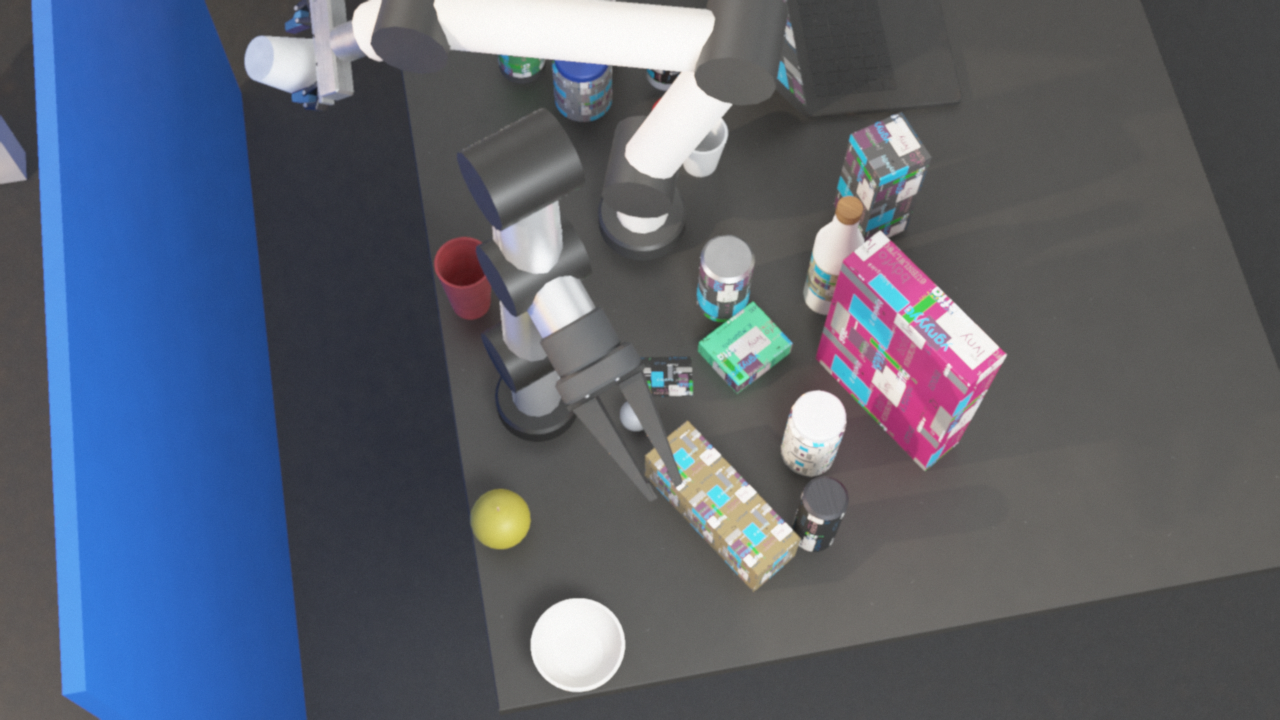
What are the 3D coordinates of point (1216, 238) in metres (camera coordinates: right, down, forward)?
(0.761, -0.160, 2.107)

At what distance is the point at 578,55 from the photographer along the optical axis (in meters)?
1.722

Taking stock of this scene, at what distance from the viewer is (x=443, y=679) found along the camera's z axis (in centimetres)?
259.9

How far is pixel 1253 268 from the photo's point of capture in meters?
2.913

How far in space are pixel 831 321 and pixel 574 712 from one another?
96.6 cm

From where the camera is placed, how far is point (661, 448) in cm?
157.0

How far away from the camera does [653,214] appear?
77.99 inches

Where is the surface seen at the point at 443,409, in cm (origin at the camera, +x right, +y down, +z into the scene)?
(-34.3, 8.6, 278.7)

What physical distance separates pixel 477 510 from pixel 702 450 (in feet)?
0.906

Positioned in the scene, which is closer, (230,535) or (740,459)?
(740,459)

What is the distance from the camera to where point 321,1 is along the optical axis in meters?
1.846

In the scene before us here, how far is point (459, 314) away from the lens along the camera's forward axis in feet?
6.699

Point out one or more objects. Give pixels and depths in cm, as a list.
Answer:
- bowl (577,645): 187.8 cm
- jar (813,433): 185.3 cm

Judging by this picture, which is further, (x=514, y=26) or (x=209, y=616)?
(x=209, y=616)

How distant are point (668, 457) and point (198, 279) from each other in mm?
983

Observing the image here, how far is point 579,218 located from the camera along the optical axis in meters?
2.109

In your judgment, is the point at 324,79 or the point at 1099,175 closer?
the point at 324,79

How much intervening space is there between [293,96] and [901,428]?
2.723ft
